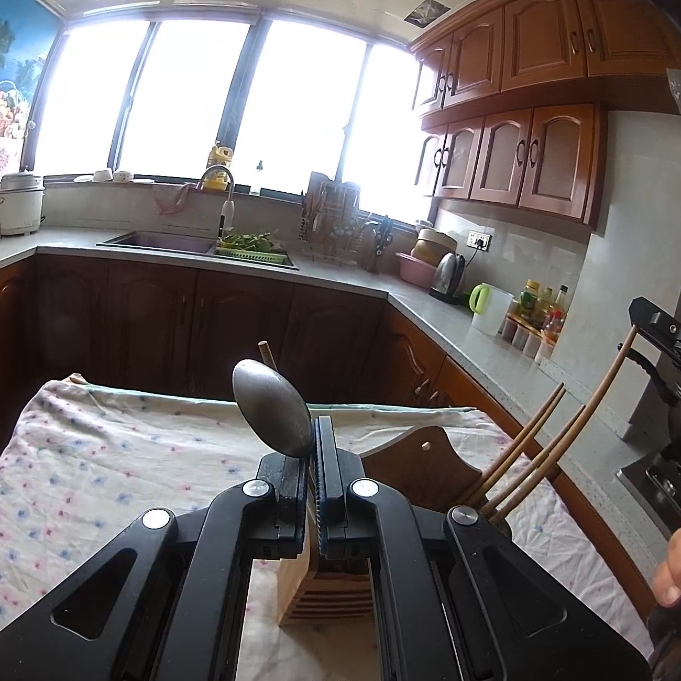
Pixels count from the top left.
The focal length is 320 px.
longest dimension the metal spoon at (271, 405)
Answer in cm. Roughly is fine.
I'd say 4 cm.
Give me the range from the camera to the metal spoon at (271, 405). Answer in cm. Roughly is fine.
It's about 10 cm away.
